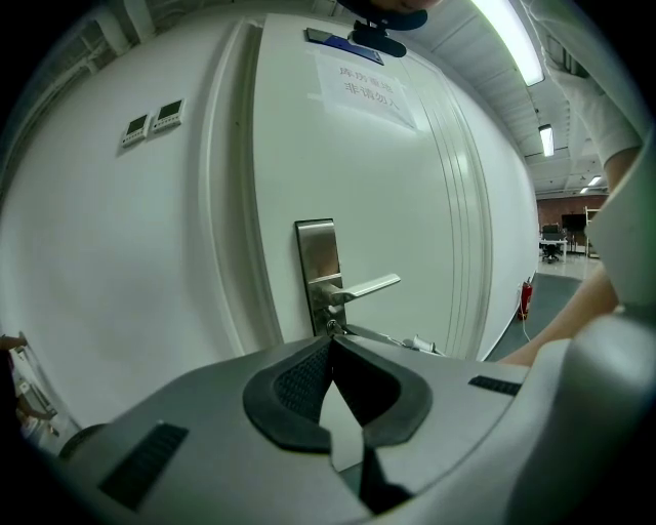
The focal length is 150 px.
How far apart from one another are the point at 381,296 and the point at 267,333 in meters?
0.255

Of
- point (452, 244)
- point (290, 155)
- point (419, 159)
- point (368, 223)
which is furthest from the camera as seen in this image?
point (452, 244)

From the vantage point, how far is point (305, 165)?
0.250 meters

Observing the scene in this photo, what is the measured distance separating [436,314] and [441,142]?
62.8 centimetres

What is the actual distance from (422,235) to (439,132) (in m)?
0.473

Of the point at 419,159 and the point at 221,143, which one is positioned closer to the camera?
the point at 221,143

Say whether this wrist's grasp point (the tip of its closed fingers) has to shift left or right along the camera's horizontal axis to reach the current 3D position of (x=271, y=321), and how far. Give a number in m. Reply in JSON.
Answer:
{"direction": "left", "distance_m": 0.115}

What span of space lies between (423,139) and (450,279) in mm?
473

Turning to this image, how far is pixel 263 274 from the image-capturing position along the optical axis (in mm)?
248

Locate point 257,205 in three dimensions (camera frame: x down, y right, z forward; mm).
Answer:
(-89, -113, 227)

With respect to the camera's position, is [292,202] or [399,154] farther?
[399,154]

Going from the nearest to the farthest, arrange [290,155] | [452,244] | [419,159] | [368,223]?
[290,155] < [368,223] < [419,159] < [452,244]

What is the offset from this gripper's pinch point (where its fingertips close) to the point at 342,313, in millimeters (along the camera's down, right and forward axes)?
(46, 19, 172)

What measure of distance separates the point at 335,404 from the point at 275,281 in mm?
346

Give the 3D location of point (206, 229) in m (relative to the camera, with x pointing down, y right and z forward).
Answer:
(-0.062, -0.238, 0.253)

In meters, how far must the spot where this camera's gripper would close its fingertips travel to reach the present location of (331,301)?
0.125

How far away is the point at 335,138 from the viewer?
26.6 centimetres

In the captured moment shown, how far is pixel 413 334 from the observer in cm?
37.4

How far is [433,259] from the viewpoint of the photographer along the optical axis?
1.301ft

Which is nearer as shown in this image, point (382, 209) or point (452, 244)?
point (382, 209)

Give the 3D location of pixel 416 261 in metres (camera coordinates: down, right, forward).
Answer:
(0.003, 0.225, 0.365)

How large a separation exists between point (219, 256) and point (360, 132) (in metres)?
0.396

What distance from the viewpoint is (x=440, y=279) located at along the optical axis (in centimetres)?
41.8

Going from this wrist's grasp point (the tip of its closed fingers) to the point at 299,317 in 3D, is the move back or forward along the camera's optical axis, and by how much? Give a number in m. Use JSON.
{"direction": "forward", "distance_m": 0.152}

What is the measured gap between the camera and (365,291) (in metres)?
0.230

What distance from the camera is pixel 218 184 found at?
9.75 inches

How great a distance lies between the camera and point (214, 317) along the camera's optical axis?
0.270m
